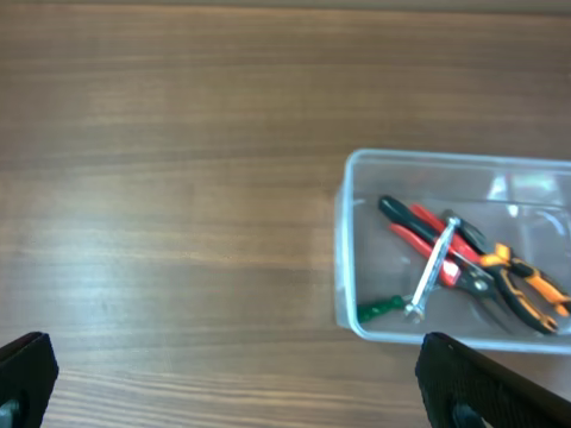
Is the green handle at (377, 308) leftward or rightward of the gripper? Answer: Right.
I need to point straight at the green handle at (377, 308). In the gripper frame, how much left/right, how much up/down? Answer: Right: 0.150 m / down: 0.206 m.
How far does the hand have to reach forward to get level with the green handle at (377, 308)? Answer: ~0.264 m.
